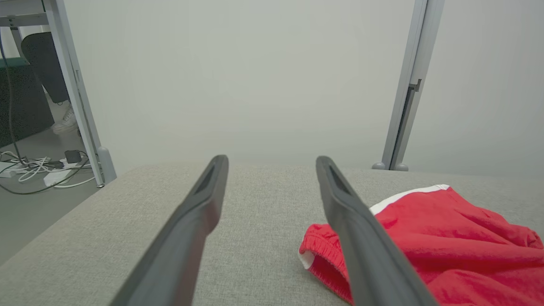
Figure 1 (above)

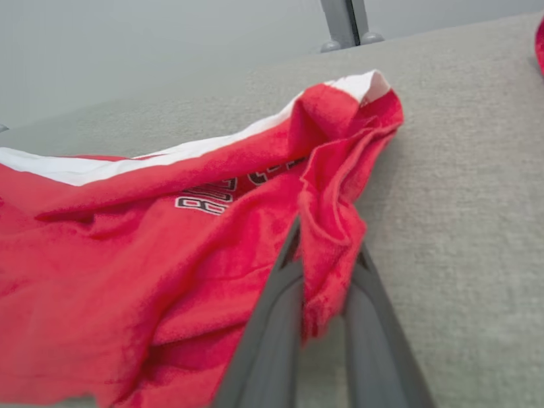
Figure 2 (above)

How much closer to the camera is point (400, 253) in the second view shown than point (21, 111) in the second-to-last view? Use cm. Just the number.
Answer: 124.5
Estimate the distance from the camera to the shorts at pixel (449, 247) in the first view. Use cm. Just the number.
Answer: 21.2
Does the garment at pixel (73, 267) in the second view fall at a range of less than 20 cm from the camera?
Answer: yes
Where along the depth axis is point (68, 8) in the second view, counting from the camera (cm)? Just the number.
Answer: 65.1
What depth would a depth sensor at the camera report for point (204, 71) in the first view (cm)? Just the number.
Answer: 70.9
